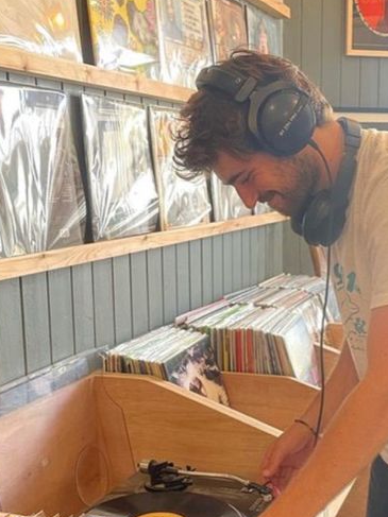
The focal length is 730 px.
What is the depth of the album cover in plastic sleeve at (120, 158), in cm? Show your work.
Opposite edges: (106, 97), (119, 238)
Real size ~ 34.3 cm
Size in the image = sqrt((119 - 106)**2 + (238 - 97)**2) = 142 px
Distance = focal length * real size / size in the image = 730 * 34.3 / 142 = 176.3 cm
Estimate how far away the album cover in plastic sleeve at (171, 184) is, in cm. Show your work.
Opposite edges: (173, 108), (186, 227)
Real size ~ 33.0 cm
Size in the image = sqrt((186 - 173)**2 + (227 - 108)**2) = 120 px
Distance = focal length * real size / size in the image = 730 * 33.0 / 120 = 200.8 cm
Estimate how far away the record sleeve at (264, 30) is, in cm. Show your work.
Opposite edges: (260, 10), (260, 53)
Real size ~ 15.8 cm
Size in the image = 53 - 10 = 43 px
Distance = focal length * real size / size in the image = 730 * 15.8 / 43 = 268.2 cm
